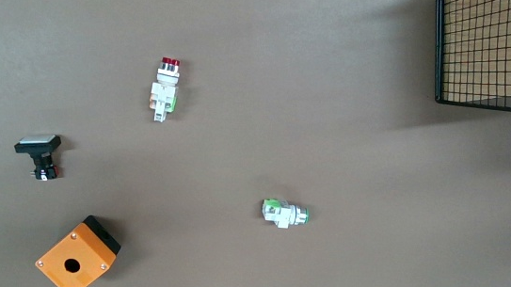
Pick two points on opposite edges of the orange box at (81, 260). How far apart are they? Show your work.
Physical span ~ 7.0 cm
Opposite edges: (63, 239), (97, 278)
Span in the image = sqrt((97 - 63)**2 + (278 - 239)**2) = 52 px
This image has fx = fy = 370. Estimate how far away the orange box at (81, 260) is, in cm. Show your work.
Depth = focal length * physical span / span in the image = 370 * 7.0 / 52 = 49.8 cm
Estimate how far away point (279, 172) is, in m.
0.532
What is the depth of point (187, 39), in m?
0.487
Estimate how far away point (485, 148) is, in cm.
52.8
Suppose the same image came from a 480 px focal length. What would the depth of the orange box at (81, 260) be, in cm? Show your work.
Depth = focal length * physical span / span in the image = 480 * 7.0 / 52 = 64.6 cm
